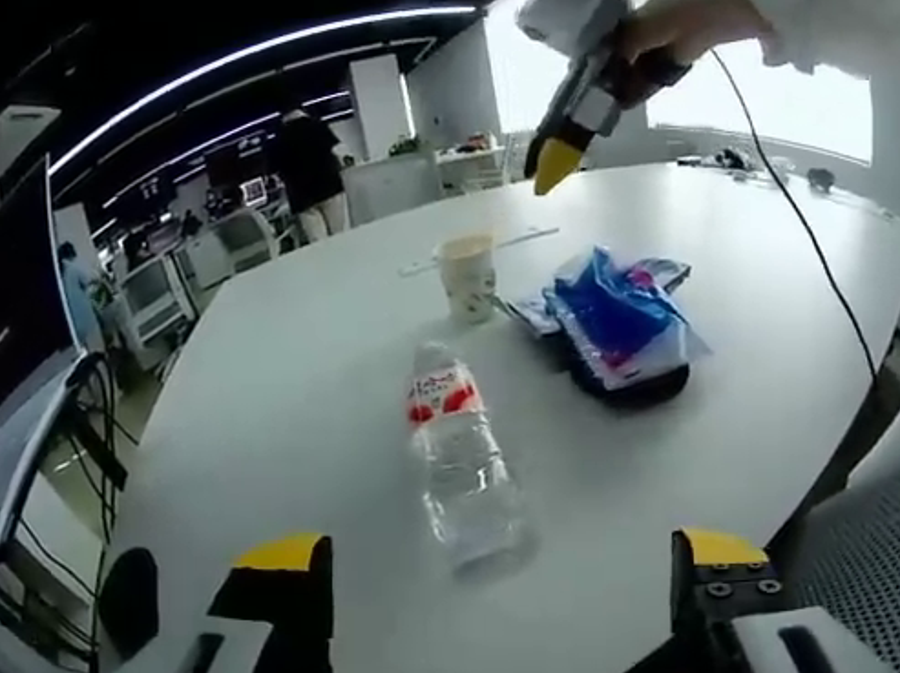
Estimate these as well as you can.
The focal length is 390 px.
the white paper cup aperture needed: 55 mm
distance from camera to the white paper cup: 369 mm
